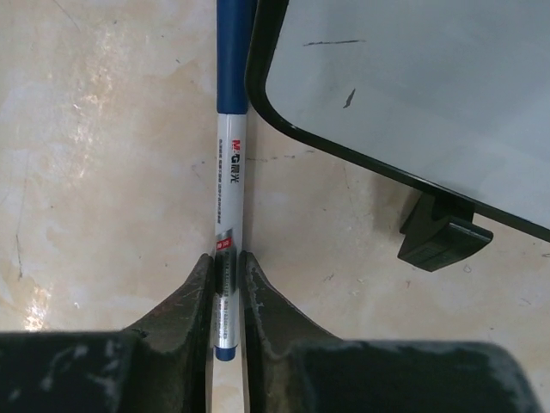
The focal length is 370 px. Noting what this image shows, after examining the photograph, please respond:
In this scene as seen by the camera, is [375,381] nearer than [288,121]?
Yes

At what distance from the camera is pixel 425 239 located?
11.7cm

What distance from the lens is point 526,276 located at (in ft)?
0.499

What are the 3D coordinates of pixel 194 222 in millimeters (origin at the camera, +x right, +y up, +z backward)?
(-32, -6, -146)

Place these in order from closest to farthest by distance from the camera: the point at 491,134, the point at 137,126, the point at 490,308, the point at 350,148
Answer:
the point at 491,134 → the point at 350,148 → the point at 137,126 → the point at 490,308

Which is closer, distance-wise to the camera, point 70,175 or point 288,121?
point 288,121

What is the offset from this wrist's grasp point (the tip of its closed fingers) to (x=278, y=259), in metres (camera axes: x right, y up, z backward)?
(0.019, 0.000, -0.002)

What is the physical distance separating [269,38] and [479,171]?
0.214 feet

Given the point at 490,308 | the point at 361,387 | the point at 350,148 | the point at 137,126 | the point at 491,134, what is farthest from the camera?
the point at 490,308

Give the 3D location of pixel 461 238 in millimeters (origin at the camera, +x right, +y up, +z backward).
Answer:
(53, -9, -110)

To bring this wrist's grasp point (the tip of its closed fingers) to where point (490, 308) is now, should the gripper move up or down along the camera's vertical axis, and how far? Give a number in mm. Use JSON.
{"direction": "down", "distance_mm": 19}

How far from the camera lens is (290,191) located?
0.467 ft

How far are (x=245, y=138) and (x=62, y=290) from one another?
0.346 feet

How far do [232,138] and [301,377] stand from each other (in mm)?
103

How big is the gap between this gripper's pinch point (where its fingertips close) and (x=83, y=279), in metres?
0.065

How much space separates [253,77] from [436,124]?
0.046 m

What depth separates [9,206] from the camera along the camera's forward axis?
144 mm

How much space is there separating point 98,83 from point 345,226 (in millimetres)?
107

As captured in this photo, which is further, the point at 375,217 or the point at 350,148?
the point at 375,217

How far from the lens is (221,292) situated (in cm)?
14.2

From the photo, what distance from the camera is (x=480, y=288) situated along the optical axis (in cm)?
15.4

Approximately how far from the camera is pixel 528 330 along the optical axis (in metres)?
0.159

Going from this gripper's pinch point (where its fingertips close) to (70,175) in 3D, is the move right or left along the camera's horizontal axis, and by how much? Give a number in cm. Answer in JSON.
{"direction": "left", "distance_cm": 6.3}

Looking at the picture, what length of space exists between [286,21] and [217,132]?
0.058 m

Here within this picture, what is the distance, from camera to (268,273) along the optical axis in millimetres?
152

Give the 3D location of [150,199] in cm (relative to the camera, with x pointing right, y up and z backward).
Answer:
(-4.9, 0.3, -14.3)

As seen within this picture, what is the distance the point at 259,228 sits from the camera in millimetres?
146
